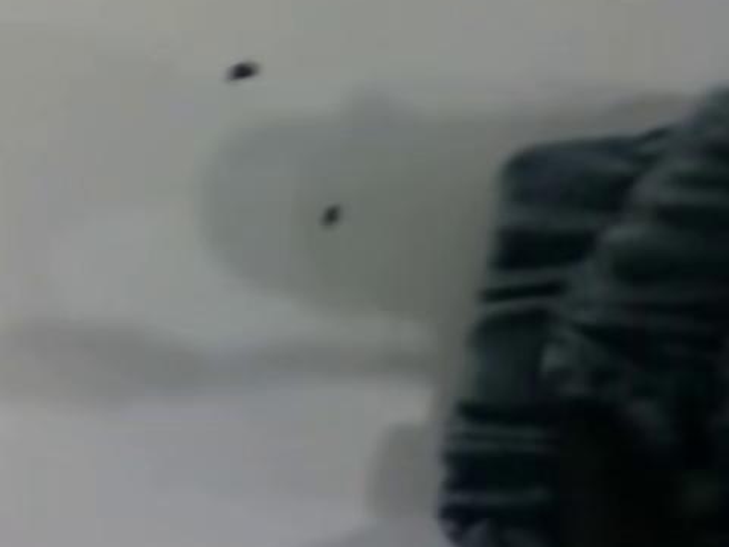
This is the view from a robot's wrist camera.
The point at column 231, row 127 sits 11.3 cm from the camera.
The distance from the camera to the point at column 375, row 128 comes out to 11.4 cm.
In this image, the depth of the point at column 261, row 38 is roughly 11.4 cm.
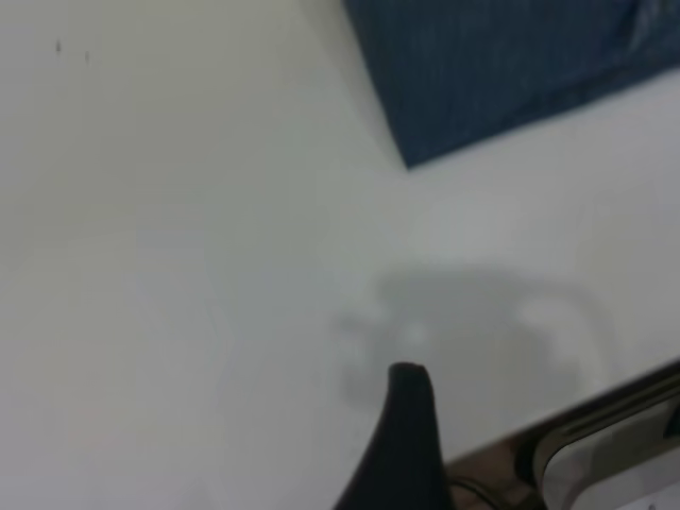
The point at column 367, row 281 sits 45.3 cm from the camera.
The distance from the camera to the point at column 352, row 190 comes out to 46.1 cm.
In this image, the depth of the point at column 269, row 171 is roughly 46.4 cm.
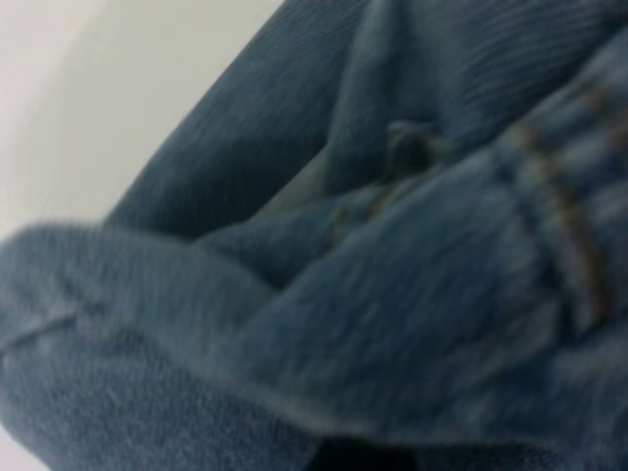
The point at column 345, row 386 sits 9.5 cm from the camera.
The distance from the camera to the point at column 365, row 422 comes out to 9.1 cm.
